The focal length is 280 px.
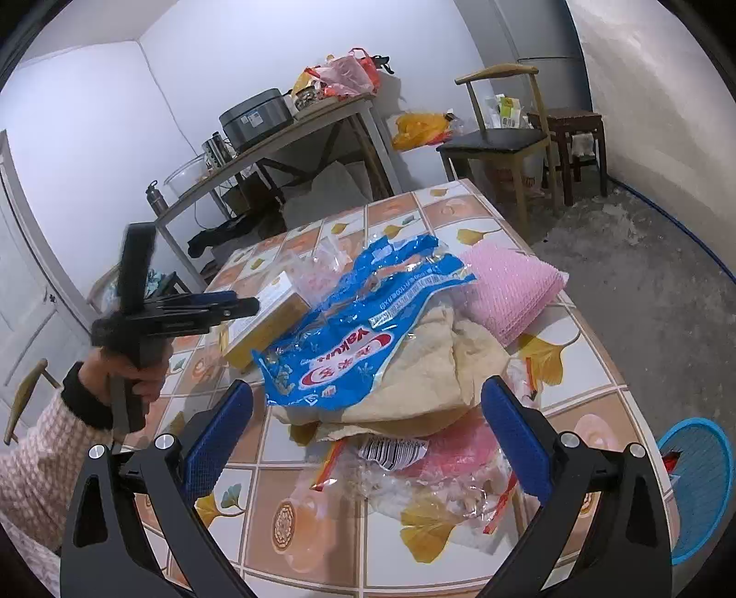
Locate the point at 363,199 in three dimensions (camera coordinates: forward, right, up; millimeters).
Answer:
(1495, -12, 575)

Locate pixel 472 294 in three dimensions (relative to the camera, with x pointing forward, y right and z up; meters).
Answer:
(0.208, 0.083, 0.007)

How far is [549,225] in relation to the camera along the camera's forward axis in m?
1.012

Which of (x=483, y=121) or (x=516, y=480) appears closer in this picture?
(x=516, y=480)

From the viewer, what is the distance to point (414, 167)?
5.225 feet

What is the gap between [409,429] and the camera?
155 mm

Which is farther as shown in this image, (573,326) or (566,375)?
(573,326)

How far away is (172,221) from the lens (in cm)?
138.3

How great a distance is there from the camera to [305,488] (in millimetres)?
174

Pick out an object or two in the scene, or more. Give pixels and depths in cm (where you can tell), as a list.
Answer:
- blue wrapper (349, 340): 21.0 cm
- blue mesh basket (699, 487)
- dark stool (575, 122): 77.9 cm
- grey cooker (255, 117): 82.4 cm
- long side table (294, 137): 84.0 cm
- wooden chair (501, 137): 89.4 cm

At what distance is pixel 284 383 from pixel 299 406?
0.032m

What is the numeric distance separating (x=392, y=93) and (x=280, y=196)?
3.817 feet

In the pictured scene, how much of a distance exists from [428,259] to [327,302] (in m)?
0.104

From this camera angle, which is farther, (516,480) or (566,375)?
(566,375)

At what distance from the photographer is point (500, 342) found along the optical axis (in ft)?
0.604

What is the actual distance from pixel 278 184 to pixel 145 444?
204.9cm

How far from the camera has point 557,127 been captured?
32.18 inches

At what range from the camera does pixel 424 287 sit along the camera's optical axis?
19.6cm
